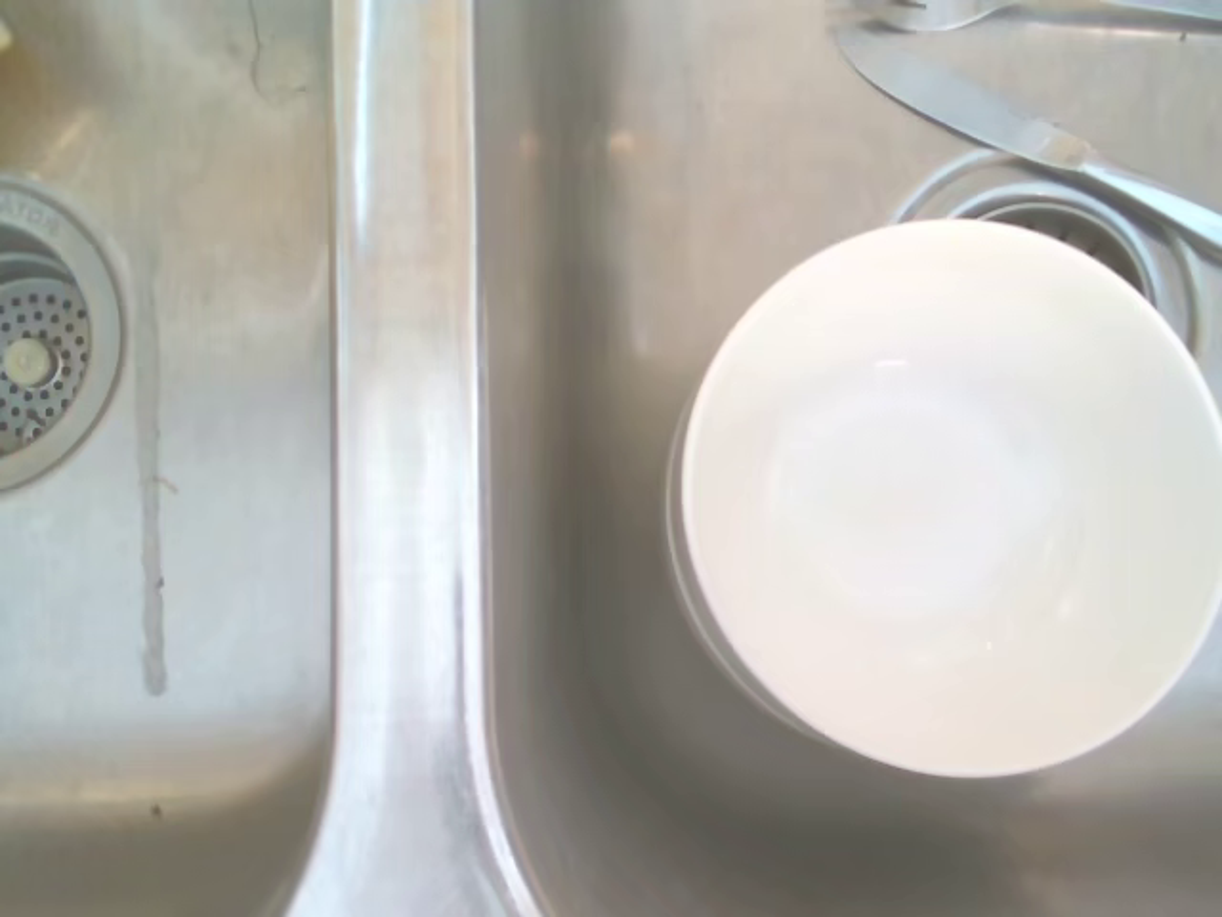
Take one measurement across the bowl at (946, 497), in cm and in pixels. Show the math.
Physical size ≈ 14.8 cm
Edges: (950, 220), (950, 776)
Size in pixels = 776 − 220 = 556 px
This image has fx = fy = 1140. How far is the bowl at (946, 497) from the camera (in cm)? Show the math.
Depth = focal length × physical size / size in pixels = 1140 × 14.8 / 556 = 30.3 cm
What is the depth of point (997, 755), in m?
0.304
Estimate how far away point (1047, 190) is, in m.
0.408
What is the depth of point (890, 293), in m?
0.321
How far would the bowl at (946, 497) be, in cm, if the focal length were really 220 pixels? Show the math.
Depth = focal length × physical size / size in pixels = 220 × 14.8 / 556 = 5.9 cm
